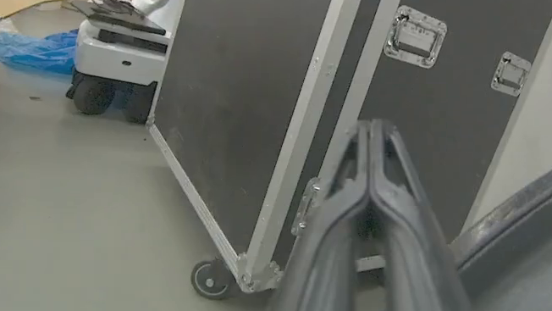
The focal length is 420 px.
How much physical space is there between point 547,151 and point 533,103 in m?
0.141

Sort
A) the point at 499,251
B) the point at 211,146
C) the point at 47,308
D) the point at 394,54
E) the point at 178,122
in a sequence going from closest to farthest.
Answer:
the point at 499,251, the point at 394,54, the point at 47,308, the point at 211,146, the point at 178,122

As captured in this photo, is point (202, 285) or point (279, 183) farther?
point (202, 285)

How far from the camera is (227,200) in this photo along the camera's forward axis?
985 millimetres

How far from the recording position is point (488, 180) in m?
1.151

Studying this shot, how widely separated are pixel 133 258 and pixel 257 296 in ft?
1.021

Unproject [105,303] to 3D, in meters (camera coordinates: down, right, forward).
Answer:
(0.298, -0.338, 0.971)

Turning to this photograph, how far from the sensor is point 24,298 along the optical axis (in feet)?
3.067

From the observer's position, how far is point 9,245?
106.8cm

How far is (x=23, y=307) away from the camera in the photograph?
36.05 inches

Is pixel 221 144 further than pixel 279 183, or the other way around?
pixel 221 144

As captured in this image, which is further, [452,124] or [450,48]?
[452,124]

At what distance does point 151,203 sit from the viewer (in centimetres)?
137.2

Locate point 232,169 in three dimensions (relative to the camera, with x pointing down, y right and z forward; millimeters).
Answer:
(30, -93, 972)

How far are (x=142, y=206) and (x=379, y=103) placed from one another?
837mm

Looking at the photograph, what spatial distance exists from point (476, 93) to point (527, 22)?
228mm

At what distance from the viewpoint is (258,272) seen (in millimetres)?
879

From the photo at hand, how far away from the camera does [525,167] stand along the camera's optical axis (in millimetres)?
1060

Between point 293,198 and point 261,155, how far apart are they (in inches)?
4.50

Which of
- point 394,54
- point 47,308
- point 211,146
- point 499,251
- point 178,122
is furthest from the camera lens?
point 178,122

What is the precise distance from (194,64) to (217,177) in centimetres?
36.8

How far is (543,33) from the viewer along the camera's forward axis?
949 millimetres

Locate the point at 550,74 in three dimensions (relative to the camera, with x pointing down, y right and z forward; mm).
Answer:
(-215, 742, 986)
